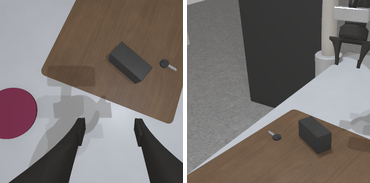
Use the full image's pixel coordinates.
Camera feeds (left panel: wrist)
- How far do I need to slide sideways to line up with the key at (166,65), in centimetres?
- 11.9 centimetres to the right, approximately.
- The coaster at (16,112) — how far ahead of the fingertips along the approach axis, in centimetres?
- 10.6 centimetres in the pointing direction.
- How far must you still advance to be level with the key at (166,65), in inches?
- 6.7 inches forward.
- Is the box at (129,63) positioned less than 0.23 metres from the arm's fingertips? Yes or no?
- yes
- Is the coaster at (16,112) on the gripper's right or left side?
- Left, that's it.
